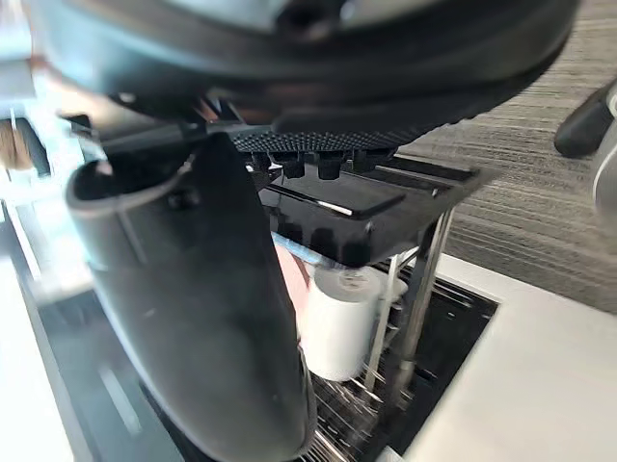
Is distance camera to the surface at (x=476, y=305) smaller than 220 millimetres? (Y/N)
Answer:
N
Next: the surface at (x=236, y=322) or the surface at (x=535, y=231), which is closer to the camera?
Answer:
The closer one is the surface at (x=236, y=322).
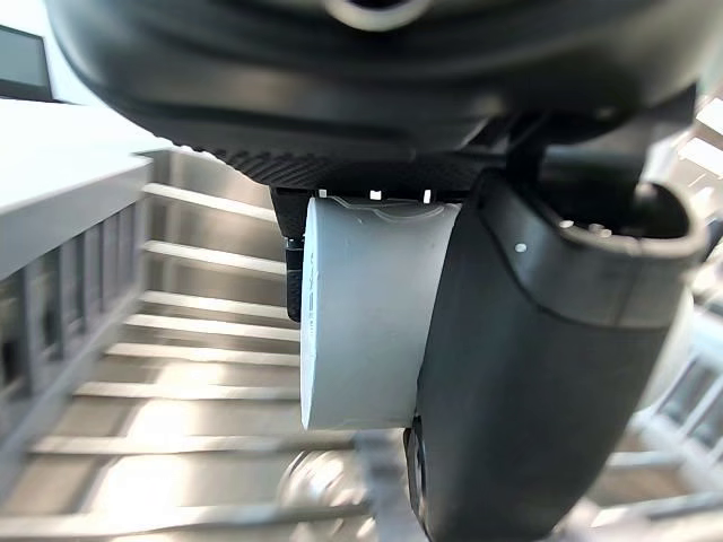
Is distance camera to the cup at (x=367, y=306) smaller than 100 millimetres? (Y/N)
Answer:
Y
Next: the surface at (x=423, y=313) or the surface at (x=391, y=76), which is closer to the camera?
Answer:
The closer one is the surface at (x=391, y=76).
